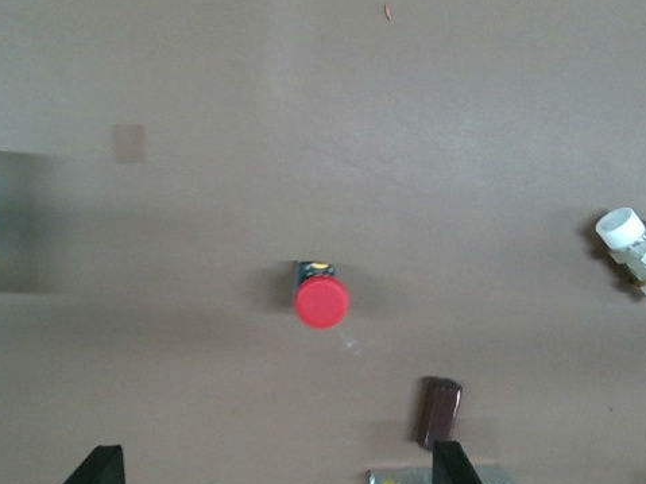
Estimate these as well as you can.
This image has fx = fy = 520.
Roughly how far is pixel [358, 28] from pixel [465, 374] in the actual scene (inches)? Roughly 12.3 inches
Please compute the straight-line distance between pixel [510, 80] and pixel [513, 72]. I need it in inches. Roughly 0.3 inches
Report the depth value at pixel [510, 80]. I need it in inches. Roughly 17.4 inches
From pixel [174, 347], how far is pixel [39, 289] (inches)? Roughly 4.6 inches
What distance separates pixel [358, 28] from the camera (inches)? Roughly 16.5 inches
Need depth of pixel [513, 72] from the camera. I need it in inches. Roughly 17.4 inches
